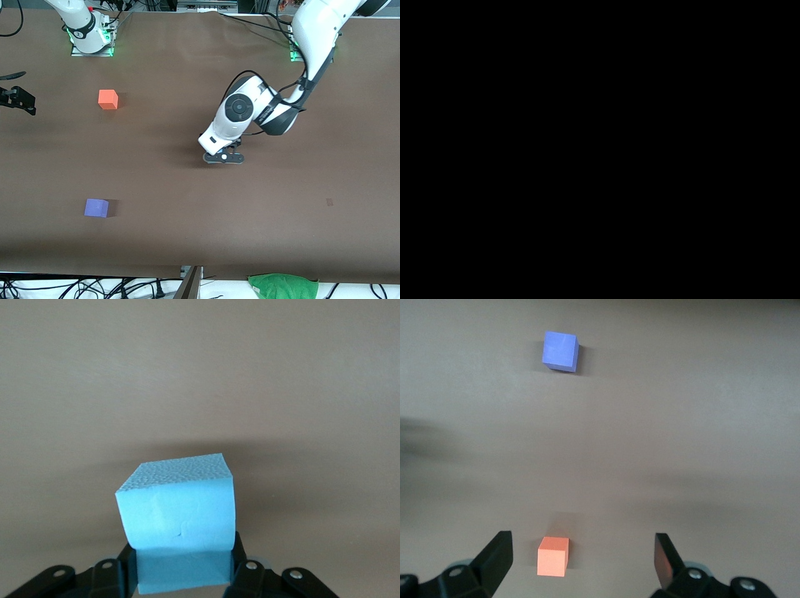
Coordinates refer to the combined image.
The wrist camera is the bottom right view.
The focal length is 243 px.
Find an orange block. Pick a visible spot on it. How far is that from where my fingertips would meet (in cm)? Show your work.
Where the fingertips would meet: pixel (585, 537), depth ≈ 16.4 cm
Orange block: pixel (553, 556), depth ≈ 52.7 cm
Forward = object depth − fingertip depth = 52.7 − 16.4 = 36.3 cm
Right of the fingertips ≈ -9.6 cm
Down from the fingertips ≈ 17.4 cm
Distance = √(forward² + right² + down²) = √(36.3² + (-9.6)² + 17.4²) = 41.4 cm
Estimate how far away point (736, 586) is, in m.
0.096
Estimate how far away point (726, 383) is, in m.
0.528
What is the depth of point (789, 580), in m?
0.596
